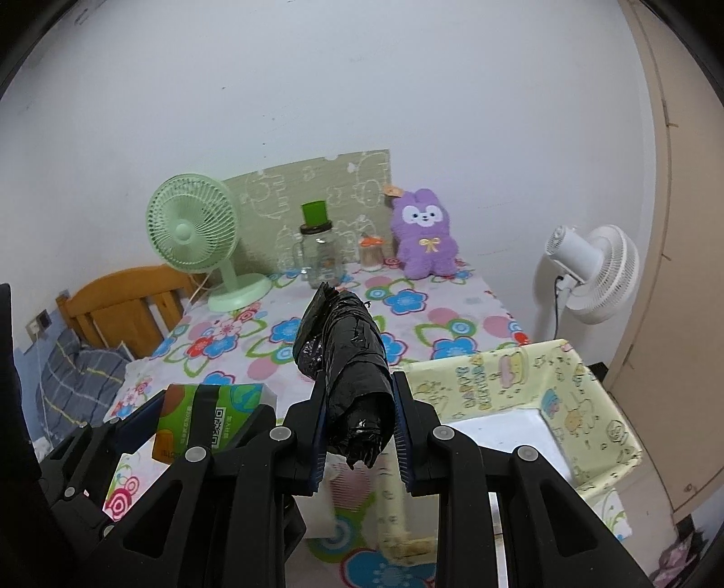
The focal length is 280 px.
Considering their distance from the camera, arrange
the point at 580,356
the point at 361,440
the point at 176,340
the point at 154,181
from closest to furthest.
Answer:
the point at 361,440, the point at 176,340, the point at 154,181, the point at 580,356

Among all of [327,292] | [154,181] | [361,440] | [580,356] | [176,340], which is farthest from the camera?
[580,356]

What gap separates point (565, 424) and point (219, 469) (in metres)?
0.284

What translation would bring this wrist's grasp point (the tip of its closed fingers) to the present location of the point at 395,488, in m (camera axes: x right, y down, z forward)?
(0.021, 0.074, 0.017)

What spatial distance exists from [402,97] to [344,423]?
696 millimetres

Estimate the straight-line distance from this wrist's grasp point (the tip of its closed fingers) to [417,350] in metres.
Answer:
0.280

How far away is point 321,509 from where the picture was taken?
0.193m

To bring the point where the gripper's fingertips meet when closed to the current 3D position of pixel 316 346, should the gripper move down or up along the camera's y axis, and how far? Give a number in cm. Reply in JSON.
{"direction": "up", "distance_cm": 1.9}

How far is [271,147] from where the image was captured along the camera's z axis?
1.878ft

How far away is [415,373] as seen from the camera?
23.3 cm

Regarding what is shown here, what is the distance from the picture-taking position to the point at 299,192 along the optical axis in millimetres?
637

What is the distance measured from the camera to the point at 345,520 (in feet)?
0.662

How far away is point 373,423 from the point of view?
8.7 cm

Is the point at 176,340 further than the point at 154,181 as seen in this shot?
No

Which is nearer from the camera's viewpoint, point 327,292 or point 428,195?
point 327,292

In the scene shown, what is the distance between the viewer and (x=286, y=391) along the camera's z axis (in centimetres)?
35.7

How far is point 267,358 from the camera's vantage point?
0.425 m

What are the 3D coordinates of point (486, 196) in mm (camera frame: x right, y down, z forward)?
(332, -301, 636)

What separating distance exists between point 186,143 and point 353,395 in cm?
79.8

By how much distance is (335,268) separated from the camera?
59.8 cm

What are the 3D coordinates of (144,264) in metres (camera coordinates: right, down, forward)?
(-0.703, -0.150, 0.702)

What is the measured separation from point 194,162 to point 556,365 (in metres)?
0.852

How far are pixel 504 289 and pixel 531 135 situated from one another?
1.556 feet

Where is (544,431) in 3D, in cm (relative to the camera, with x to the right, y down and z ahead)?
(19.9, 13.0, 23.2)

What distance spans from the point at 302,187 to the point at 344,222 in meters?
0.140

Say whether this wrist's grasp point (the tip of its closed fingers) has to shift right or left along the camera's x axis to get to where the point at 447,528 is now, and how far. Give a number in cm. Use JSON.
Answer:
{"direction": "right", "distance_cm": 1.7}

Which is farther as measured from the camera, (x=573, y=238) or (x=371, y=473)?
(x=573, y=238)
